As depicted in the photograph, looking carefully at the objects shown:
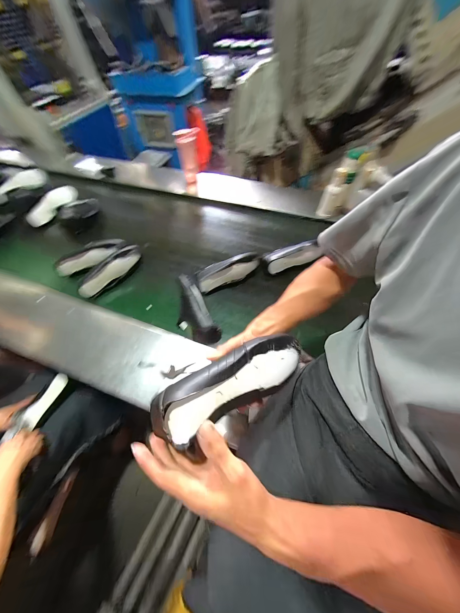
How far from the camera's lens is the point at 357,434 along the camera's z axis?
0.346 metres

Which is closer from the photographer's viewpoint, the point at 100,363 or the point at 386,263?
the point at 386,263

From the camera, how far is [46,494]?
0.671m

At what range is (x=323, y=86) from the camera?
0.943m

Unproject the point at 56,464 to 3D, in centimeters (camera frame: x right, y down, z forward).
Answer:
(-60.3, 55.0, 70.1)

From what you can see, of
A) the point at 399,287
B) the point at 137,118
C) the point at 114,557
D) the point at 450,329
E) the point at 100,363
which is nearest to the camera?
the point at 450,329

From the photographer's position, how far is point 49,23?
4.734 ft

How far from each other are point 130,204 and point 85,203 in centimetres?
22.3

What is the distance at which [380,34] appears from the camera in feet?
2.950

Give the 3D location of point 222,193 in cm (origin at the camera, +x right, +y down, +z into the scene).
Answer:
(-4.8, -72.8, 130.4)

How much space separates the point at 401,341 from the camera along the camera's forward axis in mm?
245

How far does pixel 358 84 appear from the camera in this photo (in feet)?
3.108

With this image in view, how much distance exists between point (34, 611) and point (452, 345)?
159.1cm

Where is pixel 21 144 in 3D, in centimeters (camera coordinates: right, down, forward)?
(-154.9, -120.0, 149.8)

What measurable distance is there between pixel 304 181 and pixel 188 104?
1.581 meters

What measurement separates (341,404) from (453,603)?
0.202 metres

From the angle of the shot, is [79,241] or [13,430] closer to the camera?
[13,430]

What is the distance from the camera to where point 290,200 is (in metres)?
1.032

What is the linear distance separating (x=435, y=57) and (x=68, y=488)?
7.416 feet

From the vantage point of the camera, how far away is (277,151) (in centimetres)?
117.7

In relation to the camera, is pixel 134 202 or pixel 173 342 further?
pixel 134 202

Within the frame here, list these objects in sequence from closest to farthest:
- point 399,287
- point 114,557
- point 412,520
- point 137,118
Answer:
point 399,287, point 412,520, point 114,557, point 137,118

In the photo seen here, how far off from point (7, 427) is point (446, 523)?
112.1cm
